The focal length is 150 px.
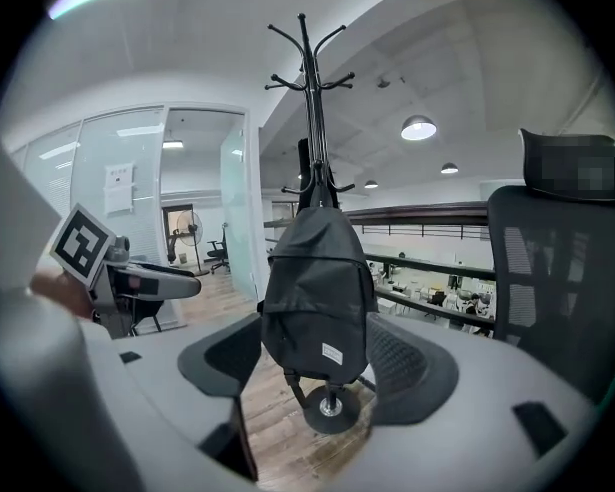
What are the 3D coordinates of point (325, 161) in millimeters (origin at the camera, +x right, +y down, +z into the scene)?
(49, -230, 377)

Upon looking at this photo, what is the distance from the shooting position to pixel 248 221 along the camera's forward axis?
1.56 m

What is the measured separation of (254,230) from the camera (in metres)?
1.61

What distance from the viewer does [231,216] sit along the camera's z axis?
194.2cm

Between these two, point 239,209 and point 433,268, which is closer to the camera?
point 433,268

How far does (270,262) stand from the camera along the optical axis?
31.9cm

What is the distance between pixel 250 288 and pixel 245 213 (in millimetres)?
955

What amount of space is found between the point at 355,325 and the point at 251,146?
6.161ft

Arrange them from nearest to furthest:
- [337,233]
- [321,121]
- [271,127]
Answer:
[337,233] < [321,121] < [271,127]

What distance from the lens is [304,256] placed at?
29.0 centimetres

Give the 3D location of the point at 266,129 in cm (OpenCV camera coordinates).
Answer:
(-49.7, -139.3, 150.8)

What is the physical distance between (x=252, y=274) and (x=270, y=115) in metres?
1.79

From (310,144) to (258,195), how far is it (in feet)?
4.41

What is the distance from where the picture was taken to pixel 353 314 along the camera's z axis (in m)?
0.22

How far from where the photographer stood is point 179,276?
155 millimetres

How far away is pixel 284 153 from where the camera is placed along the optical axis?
3990 mm

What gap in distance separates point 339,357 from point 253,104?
7.598ft

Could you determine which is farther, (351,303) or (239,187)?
(239,187)

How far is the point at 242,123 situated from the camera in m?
1.41

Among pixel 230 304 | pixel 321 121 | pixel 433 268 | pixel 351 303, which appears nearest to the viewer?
pixel 351 303

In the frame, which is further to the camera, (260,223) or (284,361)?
(260,223)

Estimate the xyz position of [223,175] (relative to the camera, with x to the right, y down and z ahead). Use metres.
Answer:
(-1.287, -1.069, 2.013)

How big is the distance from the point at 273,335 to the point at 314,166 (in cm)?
42.7
